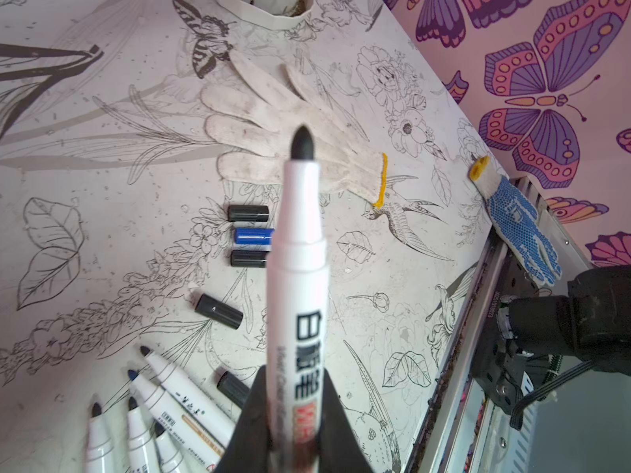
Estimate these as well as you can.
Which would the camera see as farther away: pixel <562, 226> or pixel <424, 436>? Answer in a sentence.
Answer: Pixel <562, 226> lies farther out.
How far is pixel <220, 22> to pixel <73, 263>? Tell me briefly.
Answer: Approximately 26.1 centimeters.
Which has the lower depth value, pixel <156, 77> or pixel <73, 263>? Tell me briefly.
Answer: Looks like pixel <73, 263>.
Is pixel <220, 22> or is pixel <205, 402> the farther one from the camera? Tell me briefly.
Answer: Pixel <220, 22>, by depth.
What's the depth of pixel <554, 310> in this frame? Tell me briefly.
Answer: 31.5 centimeters or so.
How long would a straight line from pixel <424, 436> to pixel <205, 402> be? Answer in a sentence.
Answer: I'd say 22.0 centimeters.
